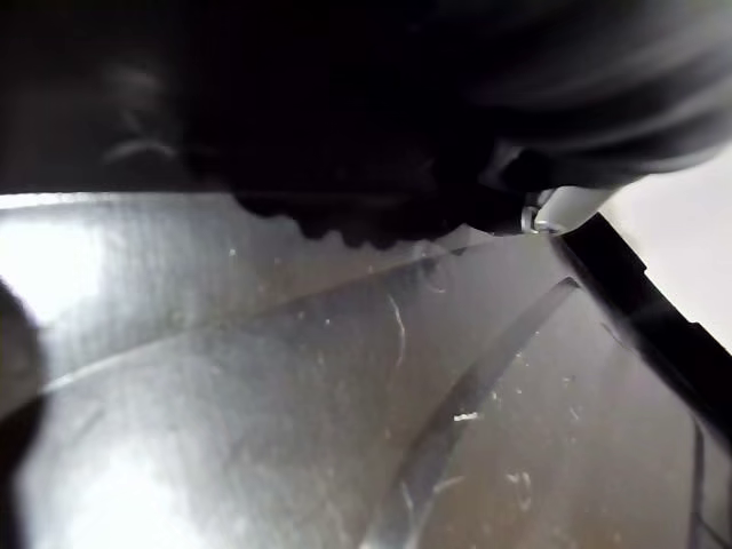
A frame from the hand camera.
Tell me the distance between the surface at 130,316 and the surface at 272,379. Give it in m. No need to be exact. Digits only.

0.03

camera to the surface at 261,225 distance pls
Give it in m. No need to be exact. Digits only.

0.08

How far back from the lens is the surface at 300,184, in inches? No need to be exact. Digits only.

3

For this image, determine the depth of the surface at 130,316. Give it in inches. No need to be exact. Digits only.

3

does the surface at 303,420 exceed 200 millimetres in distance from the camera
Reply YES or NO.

NO.

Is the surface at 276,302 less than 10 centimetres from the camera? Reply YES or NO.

YES.

